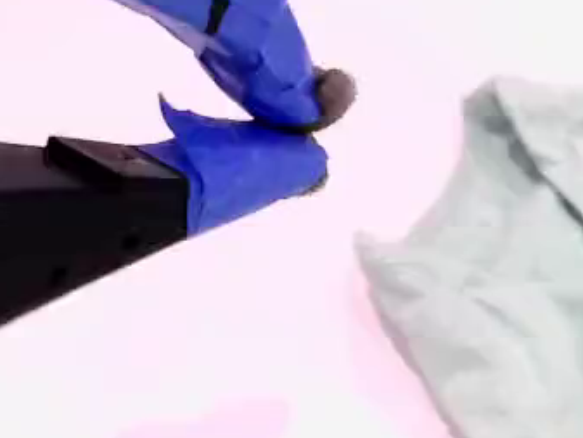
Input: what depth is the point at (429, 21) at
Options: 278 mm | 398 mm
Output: 278 mm
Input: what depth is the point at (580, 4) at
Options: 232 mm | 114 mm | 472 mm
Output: 232 mm
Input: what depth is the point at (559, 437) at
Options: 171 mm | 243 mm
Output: 171 mm
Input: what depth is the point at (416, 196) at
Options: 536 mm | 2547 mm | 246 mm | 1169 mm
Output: 246 mm
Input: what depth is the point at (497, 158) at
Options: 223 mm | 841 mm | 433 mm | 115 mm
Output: 223 mm
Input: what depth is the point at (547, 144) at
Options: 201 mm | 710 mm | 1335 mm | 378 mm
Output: 201 mm
